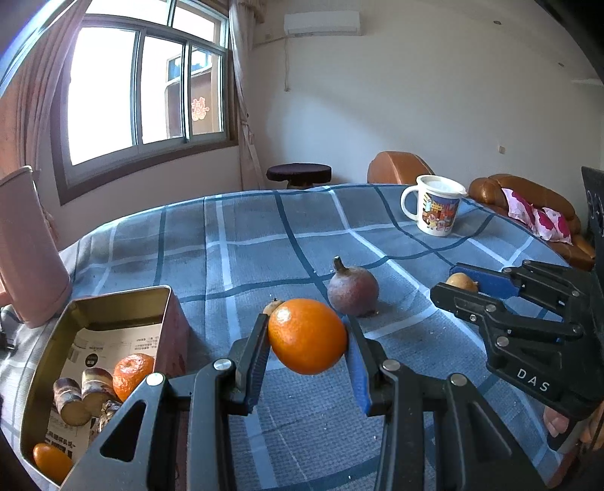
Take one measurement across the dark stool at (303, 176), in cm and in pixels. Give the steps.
Actual size: about 58.6 cm
Endpoints: (266, 176), (331, 176)
Size in pixels = 331 - 266 = 65 px
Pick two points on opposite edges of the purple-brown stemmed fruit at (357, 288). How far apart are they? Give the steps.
Actual size: about 4.7 cm
Endpoints: (329, 282), (378, 293)
Size in pixels = sqrt((378 - 329)^2 + (293 - 282)^2) = 50 px
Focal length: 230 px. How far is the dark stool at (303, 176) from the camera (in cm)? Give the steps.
Distance = focal length * actual size / size in pixels = 230 * 58.6 / 65 = 207.4 cm
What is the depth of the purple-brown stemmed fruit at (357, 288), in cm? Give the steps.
Distance = focal length * actual size / size in pixels = 230 * 4.7 / 50 = 21.6 cm
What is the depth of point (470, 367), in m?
0.15
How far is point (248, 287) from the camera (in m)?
0.25
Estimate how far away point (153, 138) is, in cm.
115.9
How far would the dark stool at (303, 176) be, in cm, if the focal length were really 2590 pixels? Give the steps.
Distance = focal length * actual size / size in pixels = 2590 * 58.6 / 65 = 2335.0 cm
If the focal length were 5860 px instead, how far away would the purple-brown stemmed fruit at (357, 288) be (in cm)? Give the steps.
Distance = focal length * actual size / size in pixels = 5860 * 4.7 / 50 = 550.8 cm
